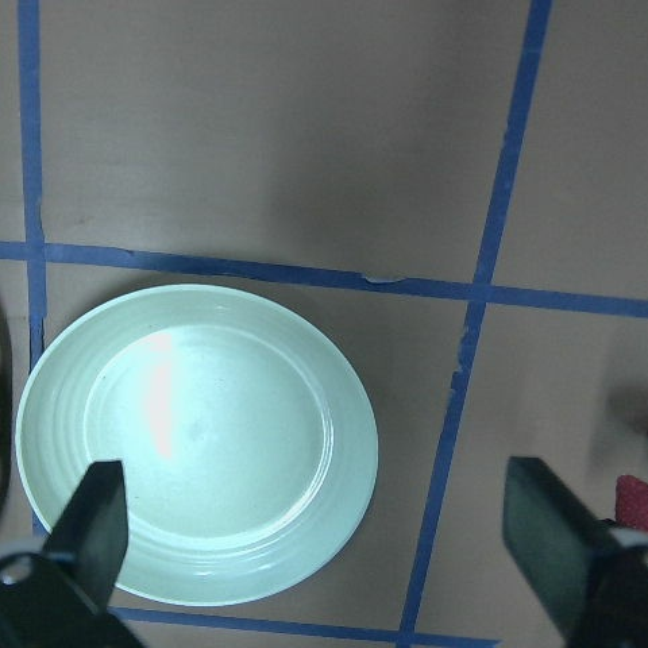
Q: If every pixel's x were replaced by width minus x, which side would the red strawberry @ x=645, y=506 land on, right or left?
A: left
Q: Suppose the arm on whichever side of the frame is closer handles the red strawberry @ x=645, y=506. Is that the right-side arm?
A: yes
